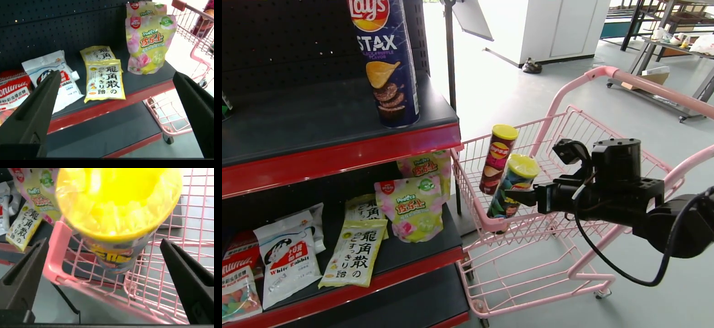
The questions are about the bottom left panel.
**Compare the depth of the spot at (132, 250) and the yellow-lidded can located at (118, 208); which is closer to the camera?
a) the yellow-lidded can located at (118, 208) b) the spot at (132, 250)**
a)

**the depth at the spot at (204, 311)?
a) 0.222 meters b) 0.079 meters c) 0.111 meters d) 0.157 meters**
b)

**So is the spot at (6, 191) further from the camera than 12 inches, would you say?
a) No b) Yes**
b)

